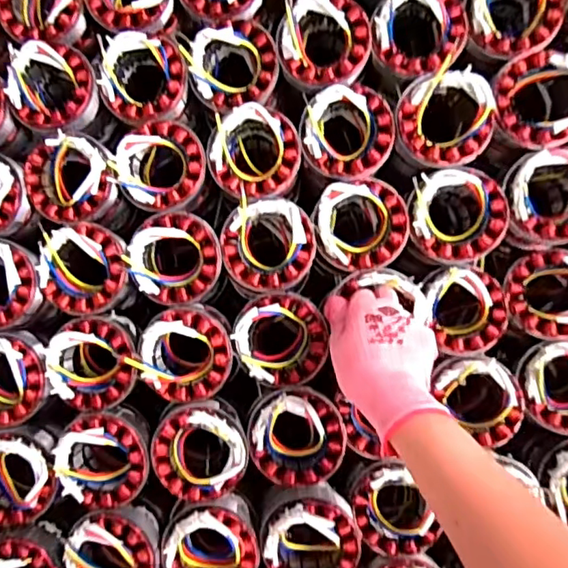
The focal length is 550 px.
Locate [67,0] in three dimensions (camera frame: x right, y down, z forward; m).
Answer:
(-0.209, -0.273, 0.494)

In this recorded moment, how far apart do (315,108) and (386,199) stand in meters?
0.106

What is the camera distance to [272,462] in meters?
0.503

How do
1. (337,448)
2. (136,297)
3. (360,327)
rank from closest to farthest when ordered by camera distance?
(360,327)
(337,448)
(136,297)

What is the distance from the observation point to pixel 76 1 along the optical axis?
0.498 m

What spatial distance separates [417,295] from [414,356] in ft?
0.244

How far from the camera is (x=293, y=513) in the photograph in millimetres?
477

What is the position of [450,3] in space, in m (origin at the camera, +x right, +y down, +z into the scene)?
(0.150, -0.261, 0.529)

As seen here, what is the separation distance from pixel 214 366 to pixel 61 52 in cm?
33.2

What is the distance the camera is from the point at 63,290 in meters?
0.497

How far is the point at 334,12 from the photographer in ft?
1.677

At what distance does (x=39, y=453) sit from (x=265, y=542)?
0.217 metres

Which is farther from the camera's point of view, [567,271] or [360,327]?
[567,271]

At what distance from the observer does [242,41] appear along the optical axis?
509 millimetres

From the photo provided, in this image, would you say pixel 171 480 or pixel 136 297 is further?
pixel 136 297

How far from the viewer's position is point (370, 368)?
432 mm

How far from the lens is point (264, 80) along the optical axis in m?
0.516

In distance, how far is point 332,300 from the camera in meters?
0.497

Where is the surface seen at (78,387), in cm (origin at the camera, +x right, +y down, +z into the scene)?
(-19.5, 9.7, 49.2)

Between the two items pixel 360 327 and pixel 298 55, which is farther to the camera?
pixel 298 55

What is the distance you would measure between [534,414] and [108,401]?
0.399m

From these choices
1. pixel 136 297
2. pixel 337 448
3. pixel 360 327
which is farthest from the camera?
pixel 136 297

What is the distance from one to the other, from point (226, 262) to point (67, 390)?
0.620 ft
